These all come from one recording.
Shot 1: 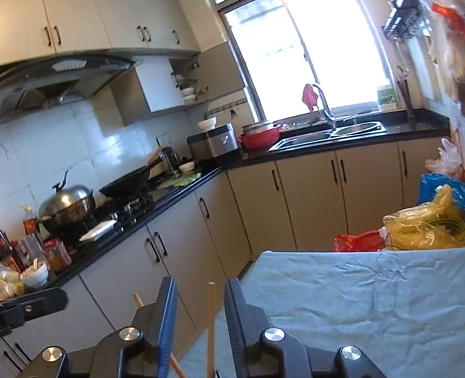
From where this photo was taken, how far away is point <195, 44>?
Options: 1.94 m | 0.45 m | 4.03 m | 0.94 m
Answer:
1.94 m
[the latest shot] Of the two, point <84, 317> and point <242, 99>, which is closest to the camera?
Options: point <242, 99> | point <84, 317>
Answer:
point <84, 317>
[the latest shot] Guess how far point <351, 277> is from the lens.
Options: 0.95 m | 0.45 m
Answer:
0.45 m
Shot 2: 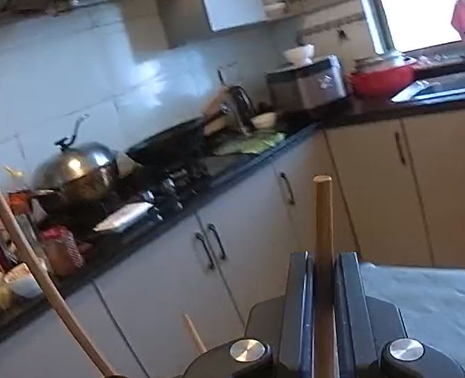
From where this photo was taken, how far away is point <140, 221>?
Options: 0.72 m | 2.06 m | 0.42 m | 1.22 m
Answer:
1.22 m
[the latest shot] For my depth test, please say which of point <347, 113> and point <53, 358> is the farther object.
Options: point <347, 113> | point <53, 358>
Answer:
point <347, 113>
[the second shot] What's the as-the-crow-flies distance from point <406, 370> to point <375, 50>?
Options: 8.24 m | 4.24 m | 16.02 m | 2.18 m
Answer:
2.18 m
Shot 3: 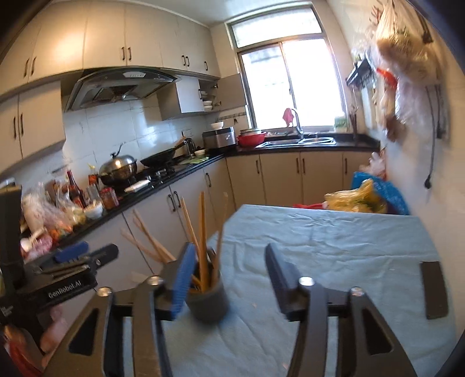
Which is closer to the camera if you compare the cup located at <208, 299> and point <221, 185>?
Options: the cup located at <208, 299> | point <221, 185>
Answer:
the cup located at <208, 299>
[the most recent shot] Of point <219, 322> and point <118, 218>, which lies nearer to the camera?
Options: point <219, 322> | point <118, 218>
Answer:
point <219, 322>
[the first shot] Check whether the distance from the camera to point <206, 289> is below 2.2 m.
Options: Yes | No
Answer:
Yes
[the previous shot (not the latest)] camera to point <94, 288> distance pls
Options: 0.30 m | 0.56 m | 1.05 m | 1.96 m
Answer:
1.05 m
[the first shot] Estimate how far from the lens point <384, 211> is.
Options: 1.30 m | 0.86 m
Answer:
1.30 m
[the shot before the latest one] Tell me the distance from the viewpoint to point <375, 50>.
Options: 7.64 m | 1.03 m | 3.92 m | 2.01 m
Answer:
2.01 m
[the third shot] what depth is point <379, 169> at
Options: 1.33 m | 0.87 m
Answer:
0.87 m
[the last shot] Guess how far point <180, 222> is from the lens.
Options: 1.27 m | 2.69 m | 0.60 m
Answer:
1.27 m
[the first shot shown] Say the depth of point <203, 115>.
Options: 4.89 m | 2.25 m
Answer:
2.25 m
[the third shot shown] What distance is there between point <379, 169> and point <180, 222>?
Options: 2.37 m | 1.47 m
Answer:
1.47 m
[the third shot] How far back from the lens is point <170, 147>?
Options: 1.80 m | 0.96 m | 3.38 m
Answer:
1.80 m
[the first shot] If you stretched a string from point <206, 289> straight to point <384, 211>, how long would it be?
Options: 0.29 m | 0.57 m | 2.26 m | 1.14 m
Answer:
1.14 m
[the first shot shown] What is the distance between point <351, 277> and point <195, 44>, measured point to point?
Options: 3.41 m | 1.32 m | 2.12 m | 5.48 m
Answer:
2.12 m
